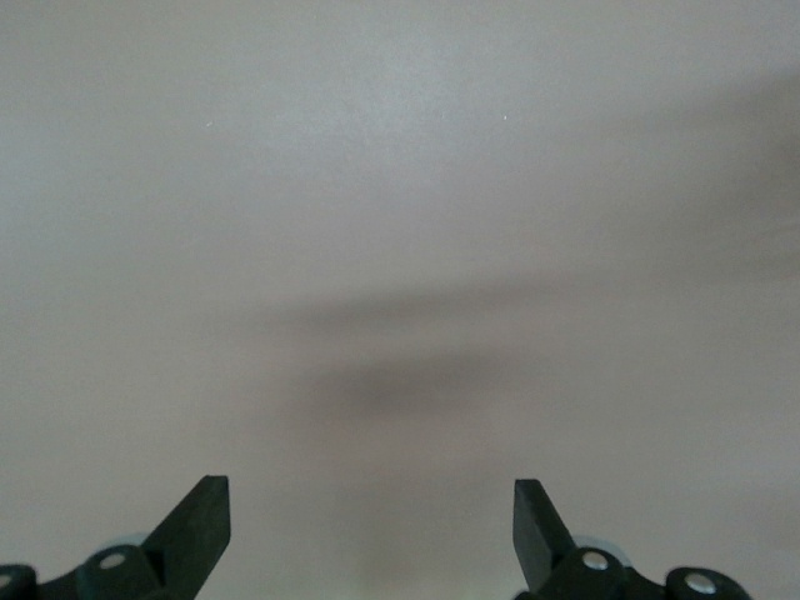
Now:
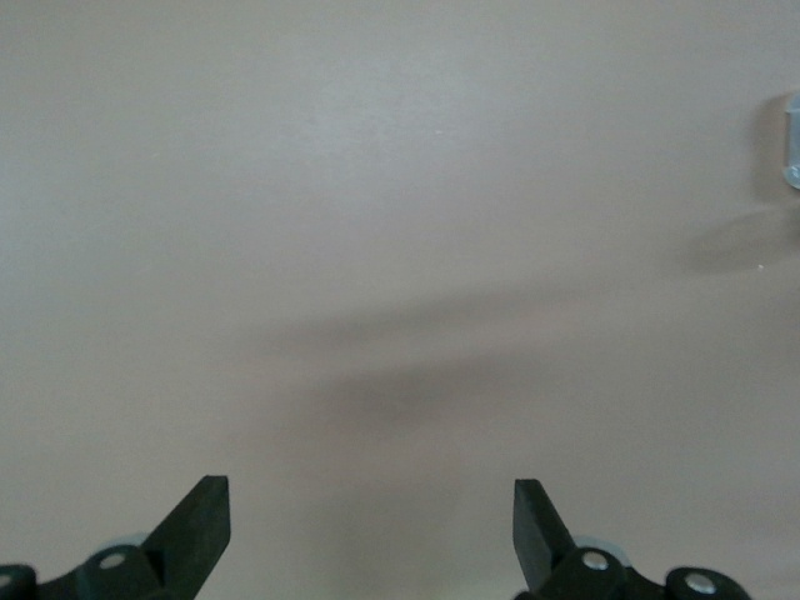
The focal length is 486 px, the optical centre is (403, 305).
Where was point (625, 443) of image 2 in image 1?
[665, 445]
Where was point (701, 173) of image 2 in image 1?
[769, 175]
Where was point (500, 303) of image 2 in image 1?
[552, 297]
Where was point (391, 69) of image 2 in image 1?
[461, 49]
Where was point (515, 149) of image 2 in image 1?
[581, 140]
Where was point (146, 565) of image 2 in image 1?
on the gripper
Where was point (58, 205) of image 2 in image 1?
[103, 172]
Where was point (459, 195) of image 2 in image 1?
[520, 185]
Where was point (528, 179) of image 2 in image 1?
[591, 172]
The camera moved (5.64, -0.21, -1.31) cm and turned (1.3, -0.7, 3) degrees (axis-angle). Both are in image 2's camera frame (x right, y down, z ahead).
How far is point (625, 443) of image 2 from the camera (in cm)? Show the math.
Same point in image 1: (665, 445)
Lens distortion: small
With the camera's turn undone = (665, 445) rotated by (-1.3, 0.7, -3) degrees = (682, 444)
Disparity in x = 682 − 625 = 57 px
Pixels from centre = 682 − 403 = 279 px
Depth = (focal length × move right − pixels from centre × move ahead) / disparity = (486 × 5.64 − 279 × (-1.31)) / 57 = (2741.04 − (-365.49)) / 57 = 3106.53 / 57 = 54.5 cm
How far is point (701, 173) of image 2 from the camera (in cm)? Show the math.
Same point in image 1: (769, 175)
Lens distortion: small
With the camera's turn undone = (769, 175) rotated by (-1.3, 0.7, -3) degrees = (769, 166)
Disparity in x = 769 − 701 = 68 px
Pixels from centre = 769 − 403 = 366 px
Depth = (focal length × move right − pixels from centre × move ahead) / disparity = (486 × 5.64 − 366 × (-1.31)) / 68 = (2741.04 − (-479.46)) / 68 = 3220.5 / 68 = 47.4 cm
